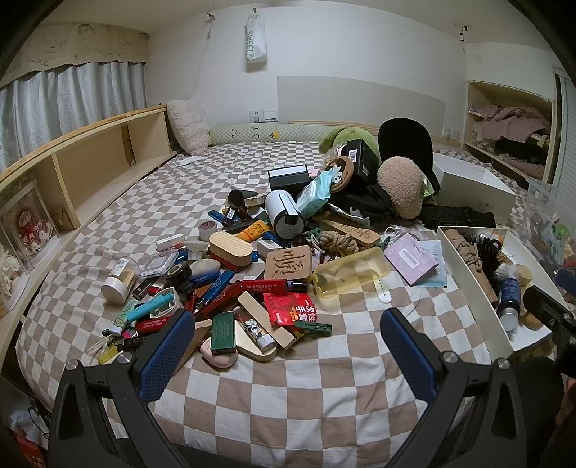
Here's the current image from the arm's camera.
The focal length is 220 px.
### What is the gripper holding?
The gripper isn't holding anything.

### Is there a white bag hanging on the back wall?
Yes, a white bag is hanging high on the back wall.

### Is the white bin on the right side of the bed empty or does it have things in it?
The white bin has things in it.

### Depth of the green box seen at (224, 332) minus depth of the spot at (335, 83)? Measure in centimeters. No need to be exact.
around -79 cm

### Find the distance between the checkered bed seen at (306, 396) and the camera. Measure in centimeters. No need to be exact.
around 20 cm

